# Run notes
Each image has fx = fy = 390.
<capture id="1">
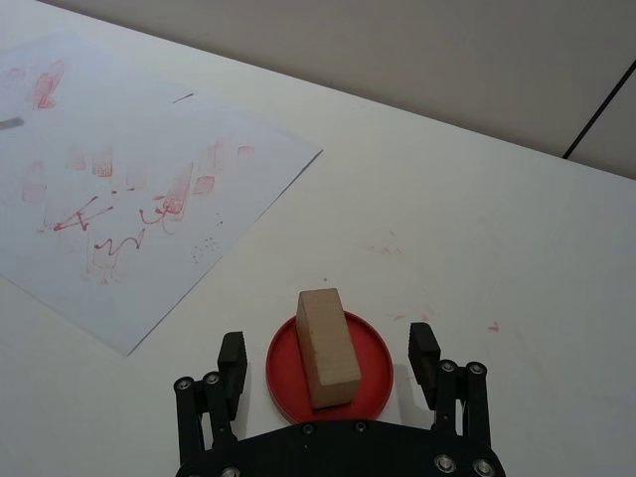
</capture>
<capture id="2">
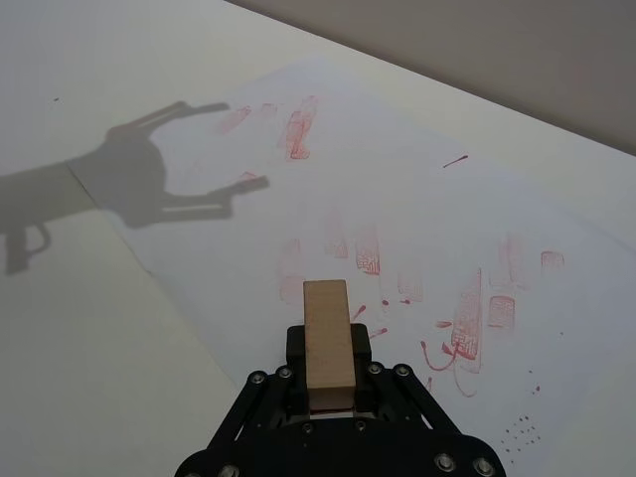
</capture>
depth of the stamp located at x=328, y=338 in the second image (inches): 6.0
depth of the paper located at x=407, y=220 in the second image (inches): 9.2
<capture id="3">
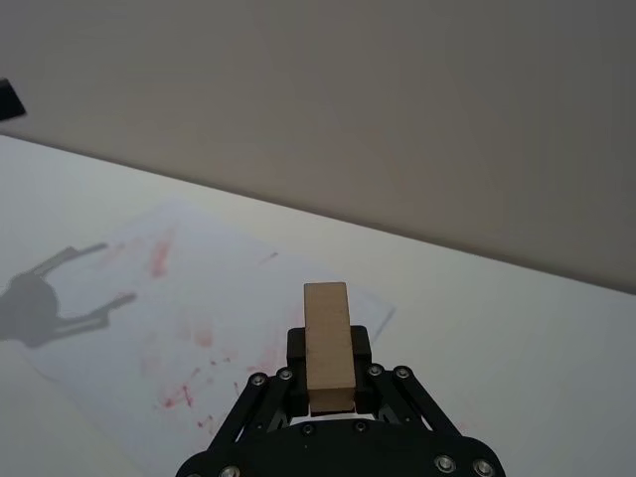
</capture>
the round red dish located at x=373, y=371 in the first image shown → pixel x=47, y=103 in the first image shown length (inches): 13.0
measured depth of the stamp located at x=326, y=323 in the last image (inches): 6.2
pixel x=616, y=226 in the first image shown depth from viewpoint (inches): 12.5
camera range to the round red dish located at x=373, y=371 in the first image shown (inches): 8.1
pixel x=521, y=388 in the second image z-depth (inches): 7.0
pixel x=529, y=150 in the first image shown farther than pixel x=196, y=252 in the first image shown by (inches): 4.6
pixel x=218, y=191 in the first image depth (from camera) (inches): 11.3
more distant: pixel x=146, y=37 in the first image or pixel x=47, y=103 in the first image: pixel x=146, y=37 in the first image
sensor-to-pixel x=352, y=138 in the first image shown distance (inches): 13.5
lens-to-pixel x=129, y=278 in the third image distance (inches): 14.8
